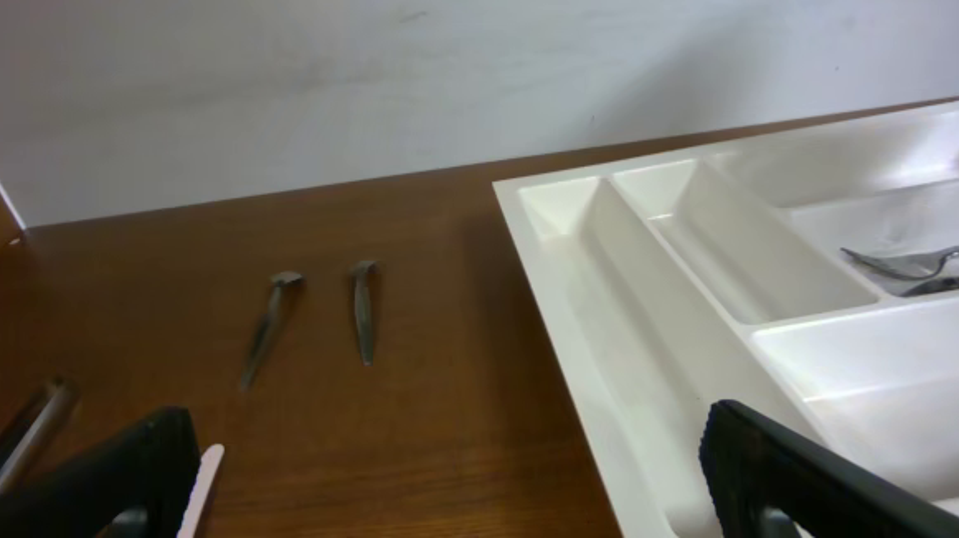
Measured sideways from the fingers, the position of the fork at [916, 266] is 312 mm right.
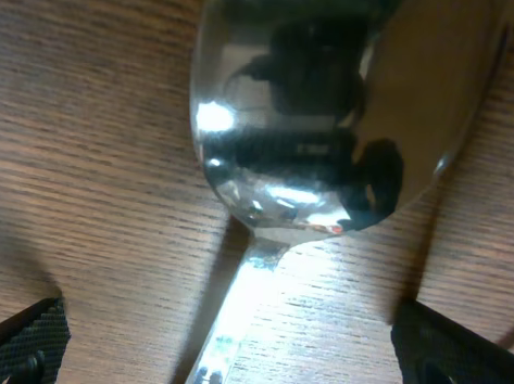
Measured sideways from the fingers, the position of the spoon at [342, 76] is 18 mm right.
